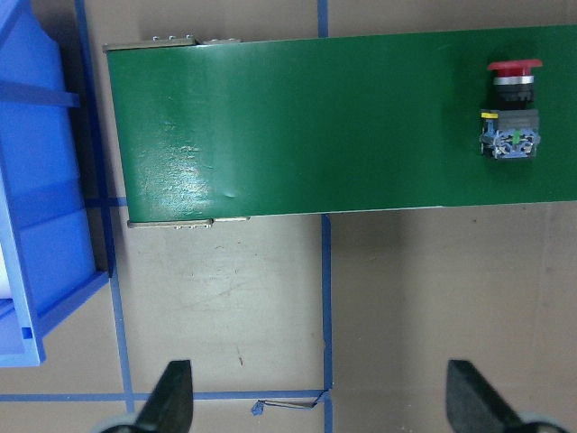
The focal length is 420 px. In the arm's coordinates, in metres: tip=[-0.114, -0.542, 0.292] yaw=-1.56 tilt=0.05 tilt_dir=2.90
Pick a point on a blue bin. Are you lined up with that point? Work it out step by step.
Blue bin: pixel (49, 275)
Spot straight below the gripper: (307, 225)
Offset right in the image ≈ -0.235 m
Offset up in the image ≈ -0.024 m
Image right, in the arm's axes = (cos(yaw), sin(yaw)) = (cos(-1.56), sin(-1.56)) = (0.011, -1.000)
Image up, in the arm's axes = (-sin(yaw), cos(yaw)) = (1.000, 0.011)
Move = offset right × image right + offset up × image up = -0.235 × (0.011, -1.000) + (-0.024) × (1.000, 0.011) = (-0.027, 0.235) m
Target = tip + move = (-0.114, -0.542) + (-0.027, 0.235) = (-0.141, -0.307) m
Length of the move = √((-0.027)² + 0.235²) = 0.237 m
Lined up (within 0.02 m)? 0.237 ≥ 0.02, so no
